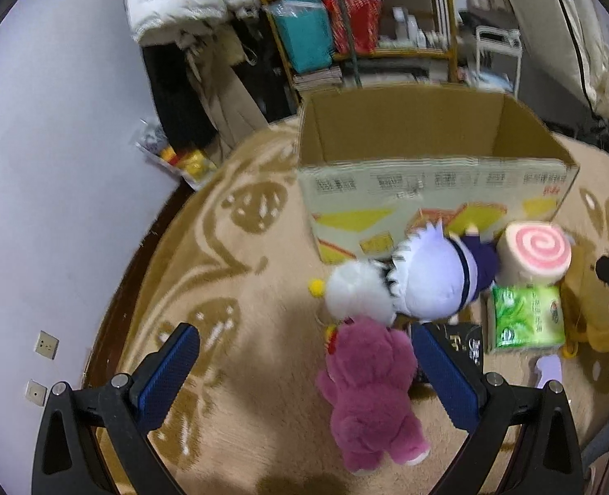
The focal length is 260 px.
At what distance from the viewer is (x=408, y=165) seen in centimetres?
14.4

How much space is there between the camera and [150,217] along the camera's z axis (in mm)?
1004

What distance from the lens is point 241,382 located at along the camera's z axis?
7.84 inches

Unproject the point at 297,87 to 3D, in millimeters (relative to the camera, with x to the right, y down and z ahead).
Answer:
(-28, -644, 884)

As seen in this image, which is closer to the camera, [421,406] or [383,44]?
[421,406]

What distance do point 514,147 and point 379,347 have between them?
10.96 inches

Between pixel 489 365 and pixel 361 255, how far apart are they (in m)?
0.158

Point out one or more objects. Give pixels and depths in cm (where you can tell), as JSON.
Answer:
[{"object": "purple-and-white doll", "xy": [439, 271], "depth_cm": 16.3}, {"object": "white plush", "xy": [358, 292], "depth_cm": 18.0}, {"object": "green tissue pack", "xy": [526, 317]}, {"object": "pink swirl roll cushion", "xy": [534, 257]}, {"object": "pink plush bear", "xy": [373, 395], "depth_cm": 13.5}, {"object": "open cardboard box", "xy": [435, 188], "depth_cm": 15.8}]

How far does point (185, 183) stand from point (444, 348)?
1.314 meters

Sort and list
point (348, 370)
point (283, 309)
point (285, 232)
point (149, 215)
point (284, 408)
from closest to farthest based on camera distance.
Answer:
point (348, 370), point (284, 408), point (283, 309), point (285, 232), point (149, 215)

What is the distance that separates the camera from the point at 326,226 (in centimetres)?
19.9

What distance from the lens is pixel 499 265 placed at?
17.7cm

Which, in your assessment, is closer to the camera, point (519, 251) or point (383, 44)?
point (519, 251)

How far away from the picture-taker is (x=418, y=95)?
224 mm

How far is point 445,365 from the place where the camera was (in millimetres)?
73

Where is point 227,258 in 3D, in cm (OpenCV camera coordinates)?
(-9.3, 1.3, 30.1)

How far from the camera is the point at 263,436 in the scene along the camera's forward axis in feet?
0.544

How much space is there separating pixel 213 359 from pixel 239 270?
0.107 metres
